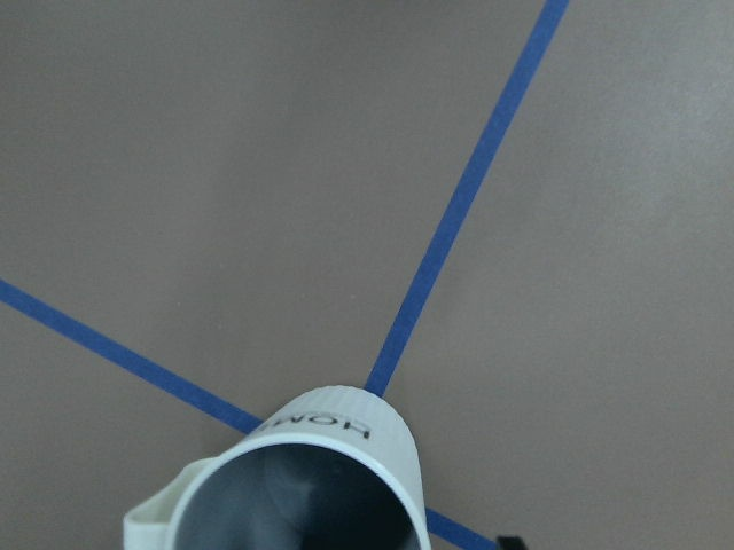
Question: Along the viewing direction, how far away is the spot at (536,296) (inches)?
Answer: 9.7 inches

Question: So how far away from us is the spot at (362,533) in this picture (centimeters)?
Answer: 24.1 centimeters

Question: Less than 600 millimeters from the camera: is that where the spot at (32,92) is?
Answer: yes

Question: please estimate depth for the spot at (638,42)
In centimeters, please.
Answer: 24.7 centimeters

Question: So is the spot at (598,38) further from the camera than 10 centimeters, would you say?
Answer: yes

